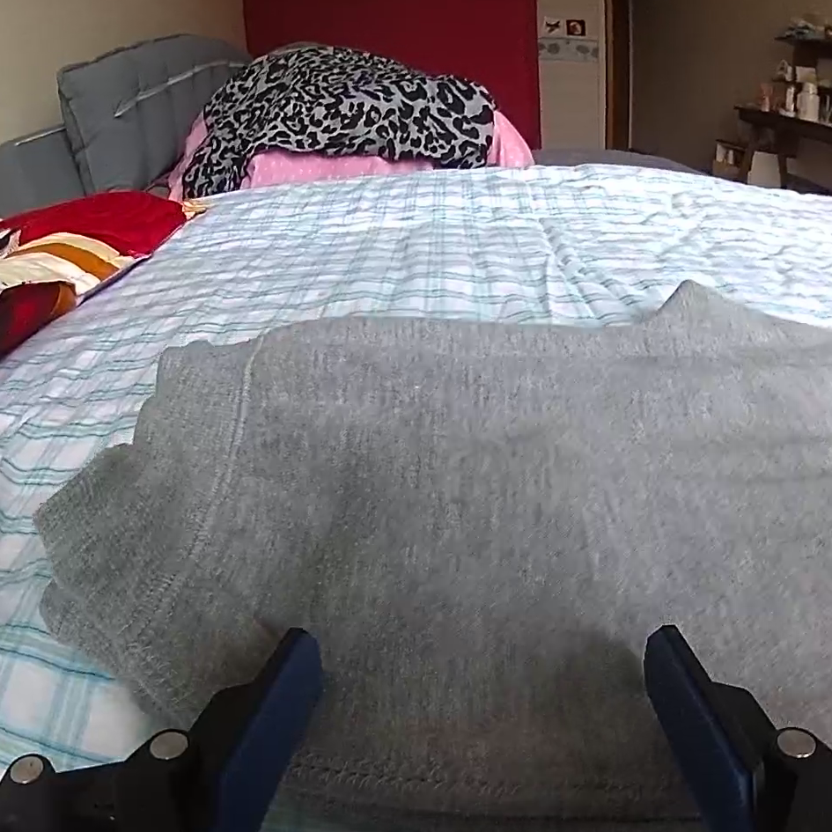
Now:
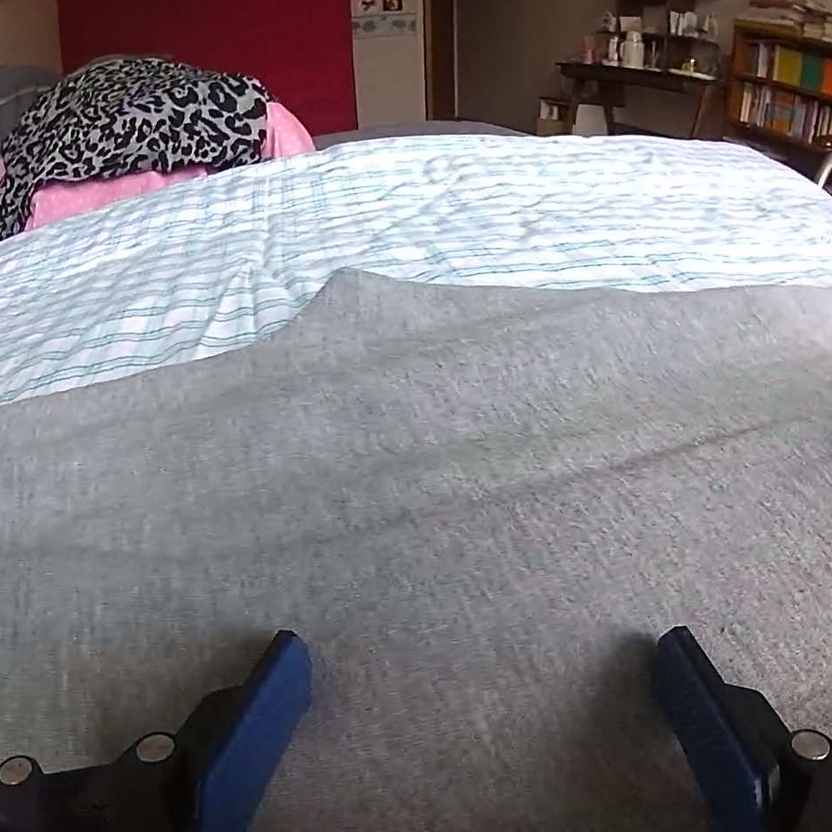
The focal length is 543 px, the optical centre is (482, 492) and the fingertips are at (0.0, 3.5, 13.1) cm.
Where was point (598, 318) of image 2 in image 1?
out of view
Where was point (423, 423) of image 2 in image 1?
[807, 415]
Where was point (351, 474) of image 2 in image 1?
[770, 441]
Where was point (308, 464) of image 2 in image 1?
[735, 428]
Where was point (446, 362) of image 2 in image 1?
[811, 374]
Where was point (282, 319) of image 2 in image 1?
[619, 311]
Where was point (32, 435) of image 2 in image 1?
[449, 350]
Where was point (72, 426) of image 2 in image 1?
[487, 353]
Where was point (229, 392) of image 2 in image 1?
[639, 358]
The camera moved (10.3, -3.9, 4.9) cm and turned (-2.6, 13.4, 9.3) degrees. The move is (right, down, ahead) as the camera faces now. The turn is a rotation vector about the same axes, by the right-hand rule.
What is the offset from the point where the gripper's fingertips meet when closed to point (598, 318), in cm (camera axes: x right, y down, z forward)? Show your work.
Match in image 1: out of view, so can't triangulate
Depth by eye ≈ 22.9 cm
Right of the camera ≈ 5.1 cm
Down from the camera ≈ -7.7 cm
From the fingertips = (right, down, depth) - fingertips = (5.1, -7.7, 22.9) - (0.0, 3.5, 13.1) = (5.1, -11.2, 9.8) cm
Between the fingers? no
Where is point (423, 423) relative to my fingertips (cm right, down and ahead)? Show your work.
Match in image 1: (807, 415)
Lens distortion: too large to triangulate
Depth by eye ≈ 17.8 cm
Right of the camera = (x - centre x) · depth / focal length = (423 - 482) · 17.8 / 543 = -1.9 cm
Down from the camera = (y - centre y) · depth / focal length = (423 - 492) · 17.8 / 543 = -2.3 cm
From the fingertips = (right, down, depth) - fingertips = (-1.9, -2.3, 17.8) - (0.0, 3.5, 13.1) = (-1.9, -5.8, 4.7) cm
Between the fingers? no
